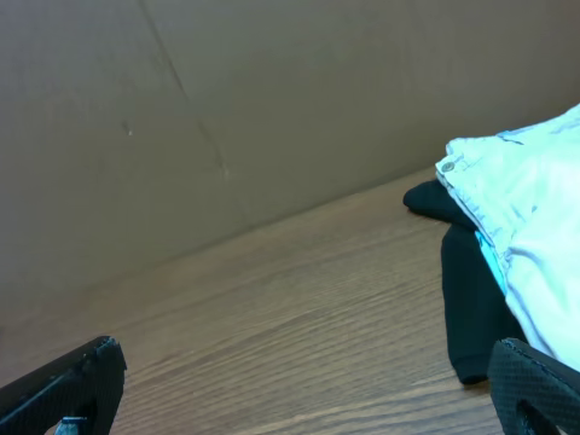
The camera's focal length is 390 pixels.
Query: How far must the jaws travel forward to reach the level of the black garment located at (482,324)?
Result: Approximately 16.9 centimeters.
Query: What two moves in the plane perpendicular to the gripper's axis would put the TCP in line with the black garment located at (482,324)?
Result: Right 13.6 centimeters and down 13.1 centimeters.
